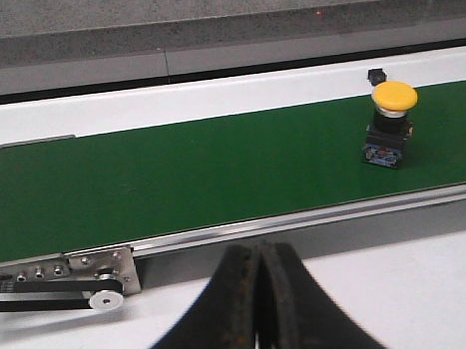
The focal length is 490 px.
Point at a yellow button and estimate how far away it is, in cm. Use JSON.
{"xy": [393, 96], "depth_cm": 42.1}
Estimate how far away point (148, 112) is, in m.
0.646
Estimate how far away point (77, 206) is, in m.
0.434
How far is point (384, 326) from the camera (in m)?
0.419
